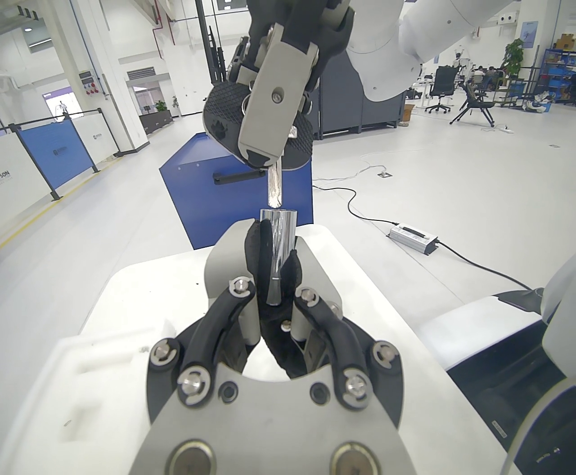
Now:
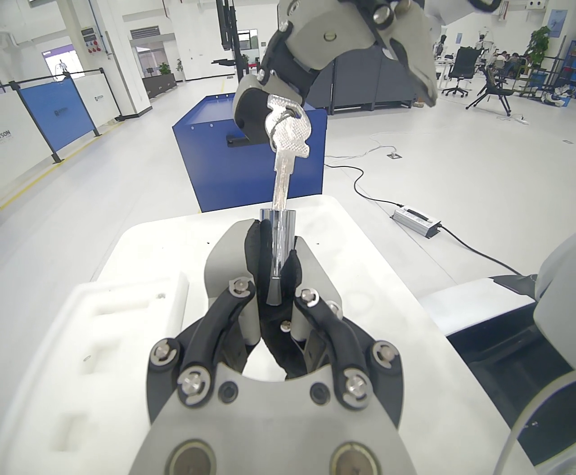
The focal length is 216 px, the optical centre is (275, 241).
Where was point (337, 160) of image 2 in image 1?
[330, 182]
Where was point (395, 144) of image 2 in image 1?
[385, 163]
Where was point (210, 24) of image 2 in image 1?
[202, 64]
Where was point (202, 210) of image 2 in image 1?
[194, 247]
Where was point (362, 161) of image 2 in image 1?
[354, 182]
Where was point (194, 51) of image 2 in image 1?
[188, 88]
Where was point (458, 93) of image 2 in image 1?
[441, 110]
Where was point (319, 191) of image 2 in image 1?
[310, 221]
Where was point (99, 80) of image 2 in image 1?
[97, 119]
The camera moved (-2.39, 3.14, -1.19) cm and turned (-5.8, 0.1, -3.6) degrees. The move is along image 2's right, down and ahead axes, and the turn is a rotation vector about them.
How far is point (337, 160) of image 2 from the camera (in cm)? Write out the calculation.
Same point in image 1: (330, 182)
Lens distortion: small
With the camera's turn undone = (330, 182) rotated by (5.8, -0.1, 3.6) degrees = (336, 162)
Disparity in y = 162 - 160 = 2 px, too small to triangulate
Depth ≈ 240.5 cm
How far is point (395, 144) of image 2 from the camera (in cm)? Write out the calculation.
Same point in image 1: (385, 163)
Lens distortion: small
With the camera's turn undone = (385, 163) rotated by (5.8, -0.1, 3.6) degrees = (395, 145)
Disparity in y = 145 - 144 = 1 px, too small to triangulate
Depth ≈ 263.3 cm
